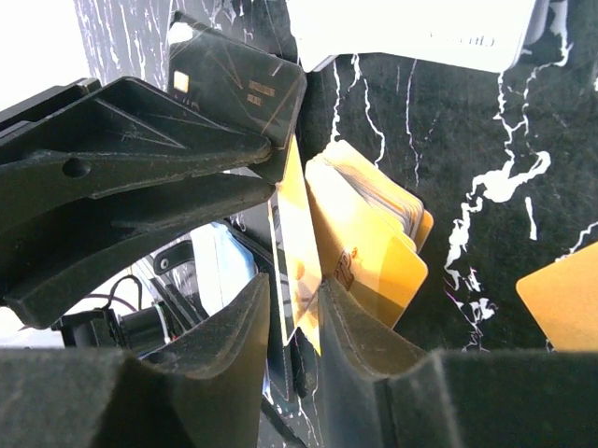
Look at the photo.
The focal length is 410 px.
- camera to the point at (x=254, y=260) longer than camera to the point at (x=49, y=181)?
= Yes
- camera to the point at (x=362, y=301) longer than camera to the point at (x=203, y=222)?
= No
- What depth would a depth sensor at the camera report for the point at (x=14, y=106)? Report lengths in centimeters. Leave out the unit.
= 17.0
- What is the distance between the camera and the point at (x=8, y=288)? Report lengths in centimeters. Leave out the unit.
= 16.5
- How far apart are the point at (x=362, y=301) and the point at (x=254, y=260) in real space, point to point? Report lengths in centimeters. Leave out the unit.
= 10.6
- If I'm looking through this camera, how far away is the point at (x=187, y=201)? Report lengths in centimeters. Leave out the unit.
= 19.5
